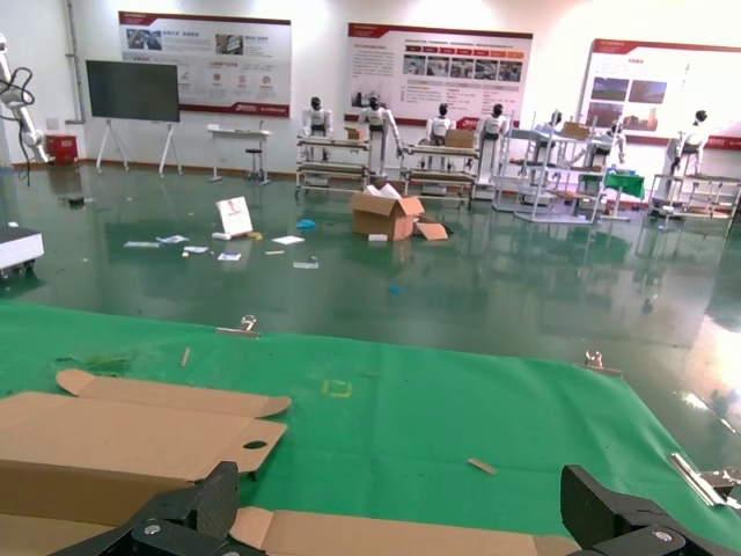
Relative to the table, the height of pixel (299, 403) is 0.0 cm.
